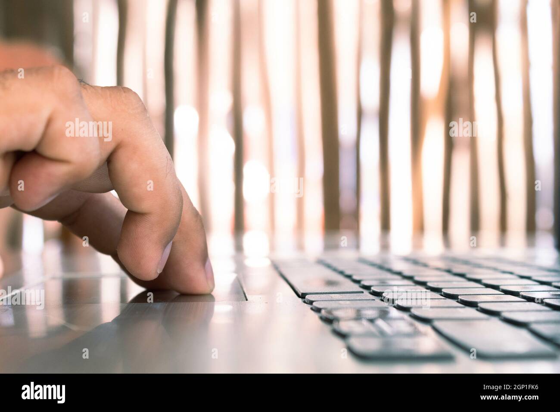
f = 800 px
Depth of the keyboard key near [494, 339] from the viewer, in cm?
12.2 cm

